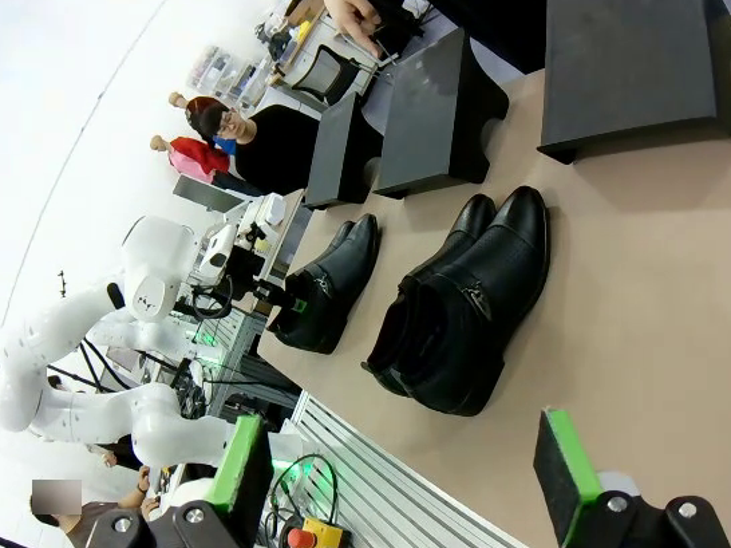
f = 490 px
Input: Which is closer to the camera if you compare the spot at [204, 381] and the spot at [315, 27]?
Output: The spot at [204, 381]
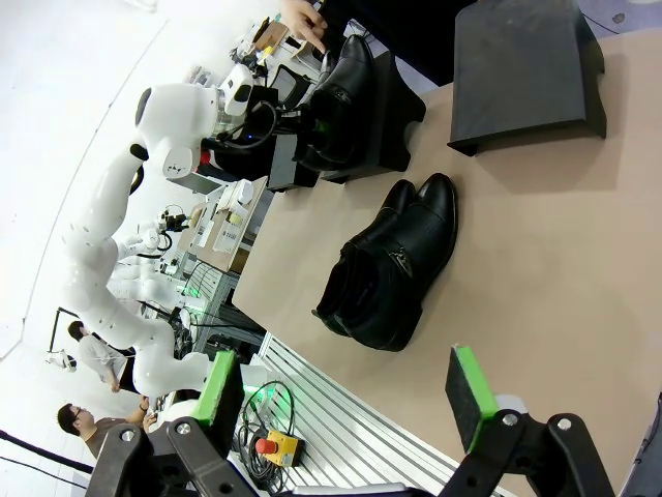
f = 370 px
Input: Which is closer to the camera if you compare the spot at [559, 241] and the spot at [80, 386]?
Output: The spot at [559, 241]
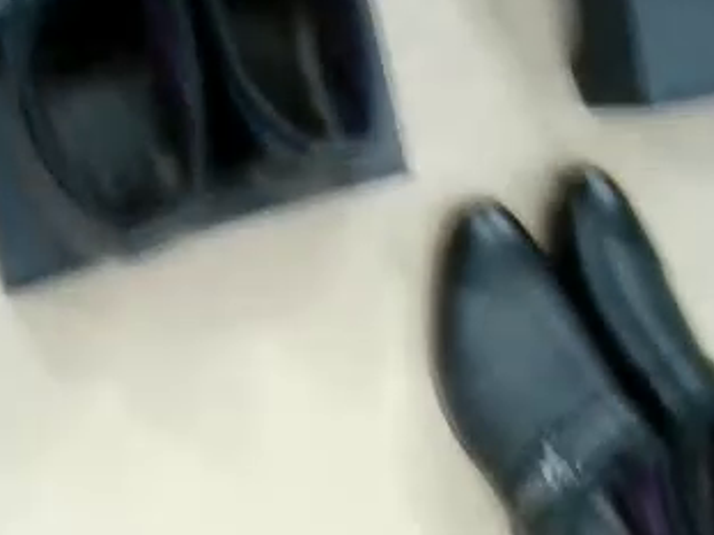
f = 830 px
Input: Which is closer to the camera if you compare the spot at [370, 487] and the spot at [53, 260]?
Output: The spot at [53, 260]
